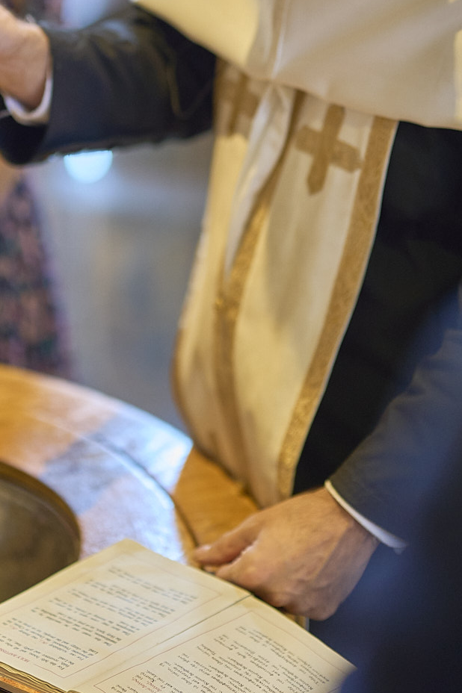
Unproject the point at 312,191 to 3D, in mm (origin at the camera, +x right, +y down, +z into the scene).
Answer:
(106, -201, 1810)

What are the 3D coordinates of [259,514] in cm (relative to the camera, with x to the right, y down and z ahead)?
(3, 19, 165)

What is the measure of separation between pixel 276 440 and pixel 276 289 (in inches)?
7.9

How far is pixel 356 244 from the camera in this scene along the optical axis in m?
1.76

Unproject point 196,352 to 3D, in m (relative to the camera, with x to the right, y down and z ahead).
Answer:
(-0.05, 0.01, 2.01)

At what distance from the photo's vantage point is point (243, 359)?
1901mm

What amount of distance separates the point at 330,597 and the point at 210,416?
45cm

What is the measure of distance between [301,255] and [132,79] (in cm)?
38

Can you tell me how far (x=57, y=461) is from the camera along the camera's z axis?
1.94 meters

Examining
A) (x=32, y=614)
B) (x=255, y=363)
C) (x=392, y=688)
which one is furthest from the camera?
(x=255, y=363)

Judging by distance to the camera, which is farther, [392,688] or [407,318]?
[407,318]

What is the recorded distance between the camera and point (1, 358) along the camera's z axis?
2799 mm

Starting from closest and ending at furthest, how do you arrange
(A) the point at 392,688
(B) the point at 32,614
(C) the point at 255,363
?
1. (A) the point at 392,688
2. (B) the point at 32,614
3. (C) the point at 255,363

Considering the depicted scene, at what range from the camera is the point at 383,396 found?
1771mm

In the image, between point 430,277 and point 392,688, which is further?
point 430,277

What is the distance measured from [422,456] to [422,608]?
0.54m

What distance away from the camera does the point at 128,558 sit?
65.7 inches

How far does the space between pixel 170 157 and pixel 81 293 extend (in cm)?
222

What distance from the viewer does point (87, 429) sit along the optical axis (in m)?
2.04

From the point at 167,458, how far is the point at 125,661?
0.54m

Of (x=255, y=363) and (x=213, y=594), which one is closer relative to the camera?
(x=213, y=594)

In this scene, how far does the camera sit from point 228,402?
6.40 feet

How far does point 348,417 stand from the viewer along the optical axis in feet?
5.91
